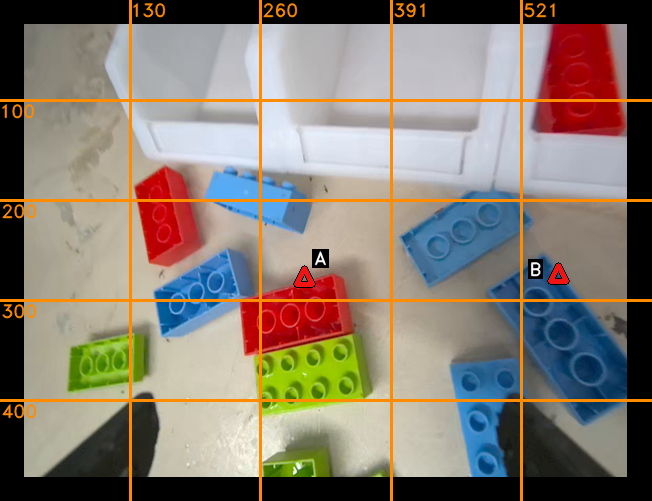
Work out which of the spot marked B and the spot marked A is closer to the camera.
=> the spot marked B
